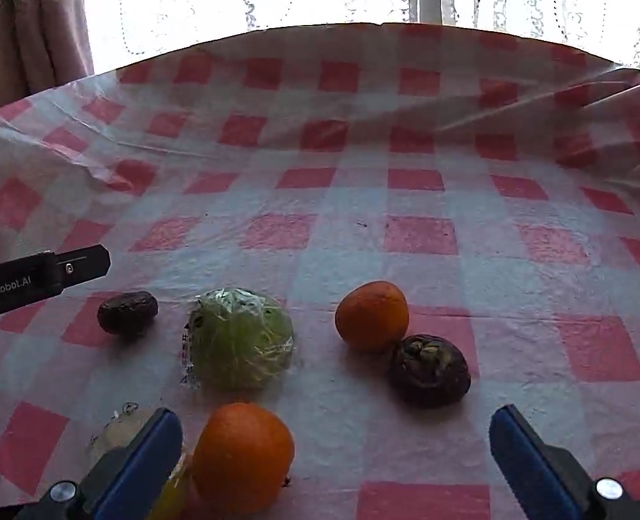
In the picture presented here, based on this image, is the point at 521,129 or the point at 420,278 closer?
the point at 420,278

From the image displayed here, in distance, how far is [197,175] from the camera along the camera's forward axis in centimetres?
43.7

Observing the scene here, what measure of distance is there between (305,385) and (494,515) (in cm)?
11.1

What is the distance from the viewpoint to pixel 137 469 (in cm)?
7.3

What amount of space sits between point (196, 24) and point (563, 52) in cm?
61.4

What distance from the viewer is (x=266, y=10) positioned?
1.755ft

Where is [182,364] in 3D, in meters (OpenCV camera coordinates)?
(-0.080, 0.058, 0.202)

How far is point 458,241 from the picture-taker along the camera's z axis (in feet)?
0.905

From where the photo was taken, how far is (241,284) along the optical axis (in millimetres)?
256

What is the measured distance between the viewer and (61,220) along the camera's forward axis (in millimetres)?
361

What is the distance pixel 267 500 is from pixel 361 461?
48 mm

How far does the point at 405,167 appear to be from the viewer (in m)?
0.405

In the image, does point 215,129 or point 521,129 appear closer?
point 521,129

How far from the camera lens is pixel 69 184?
37.6 cm

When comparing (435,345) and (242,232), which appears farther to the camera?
(242,232)

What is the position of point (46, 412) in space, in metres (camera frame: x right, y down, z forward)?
(-0.174, 0.088, 0.175)

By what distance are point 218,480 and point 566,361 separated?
187 millimetres
